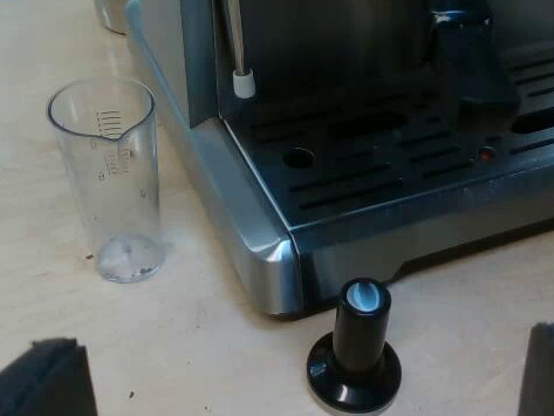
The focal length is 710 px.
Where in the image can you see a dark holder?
(467, 55)

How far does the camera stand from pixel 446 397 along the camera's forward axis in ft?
1.213

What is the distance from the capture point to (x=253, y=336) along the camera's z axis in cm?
39.5

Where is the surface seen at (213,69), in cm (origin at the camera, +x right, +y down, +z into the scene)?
(-3.8, -8.4, 43.3)

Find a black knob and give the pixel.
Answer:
(356,348)

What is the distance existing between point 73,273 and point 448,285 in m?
0.225

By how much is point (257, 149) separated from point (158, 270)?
3.71 inches

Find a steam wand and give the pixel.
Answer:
(237, 32)

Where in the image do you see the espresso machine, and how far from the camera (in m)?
[397,102], 0.468 m

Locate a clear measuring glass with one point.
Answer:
(110, 178)

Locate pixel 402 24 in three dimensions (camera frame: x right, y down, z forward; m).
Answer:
(0.080, -0.117, 0.455)

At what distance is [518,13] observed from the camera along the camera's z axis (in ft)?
1.624

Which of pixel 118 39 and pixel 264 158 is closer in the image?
pixel 264 158

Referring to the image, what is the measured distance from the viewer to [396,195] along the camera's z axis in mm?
401

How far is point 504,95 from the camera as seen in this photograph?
232mm

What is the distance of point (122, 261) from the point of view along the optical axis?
16.25 inches

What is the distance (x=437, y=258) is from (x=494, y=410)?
0.350ft

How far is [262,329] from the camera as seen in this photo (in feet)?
1.307

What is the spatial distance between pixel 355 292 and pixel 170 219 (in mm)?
176

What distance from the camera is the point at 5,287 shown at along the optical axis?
0.419 metres

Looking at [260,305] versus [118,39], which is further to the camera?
[118,39]
